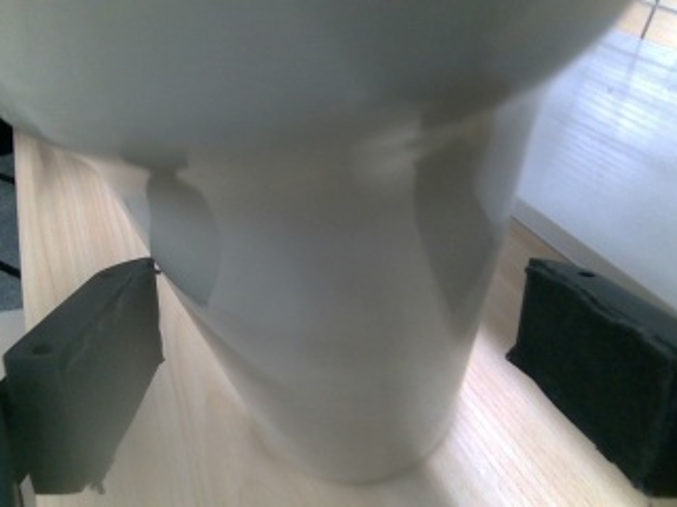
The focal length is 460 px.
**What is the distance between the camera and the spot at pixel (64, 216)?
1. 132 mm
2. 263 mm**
2

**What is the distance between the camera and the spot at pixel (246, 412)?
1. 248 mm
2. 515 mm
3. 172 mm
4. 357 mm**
3

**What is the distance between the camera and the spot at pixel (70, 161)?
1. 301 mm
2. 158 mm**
1

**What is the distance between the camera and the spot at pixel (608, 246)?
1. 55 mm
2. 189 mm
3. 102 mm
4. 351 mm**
2

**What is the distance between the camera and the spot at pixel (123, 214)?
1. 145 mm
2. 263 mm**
2

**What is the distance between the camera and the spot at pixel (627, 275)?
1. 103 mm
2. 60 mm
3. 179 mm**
3

